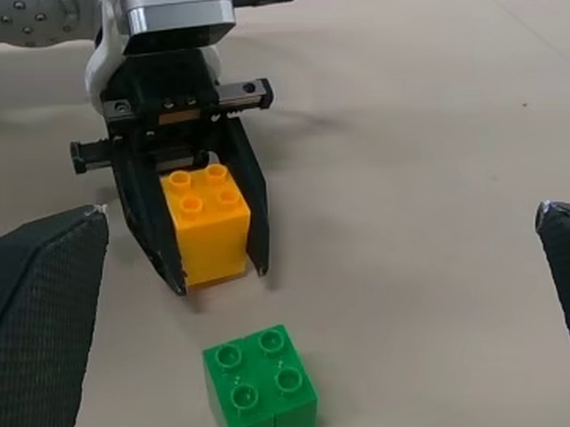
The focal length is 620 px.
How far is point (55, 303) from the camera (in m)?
0.078
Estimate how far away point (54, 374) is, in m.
0.076
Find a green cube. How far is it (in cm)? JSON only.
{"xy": [263, 397], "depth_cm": 19.8}
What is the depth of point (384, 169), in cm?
31.9
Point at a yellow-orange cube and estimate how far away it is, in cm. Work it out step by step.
Pixel: (211, 215)
Opposite edges: (199, 170), (225, 277)
Apparent span = sqrt((225 - 199)^2 + (277 - 170)^2) = 110 px
Real span: about 4.8 cm
Distance = focal length * real span / apparent span = 620 * 4.8 / 110 = 27.1 cm
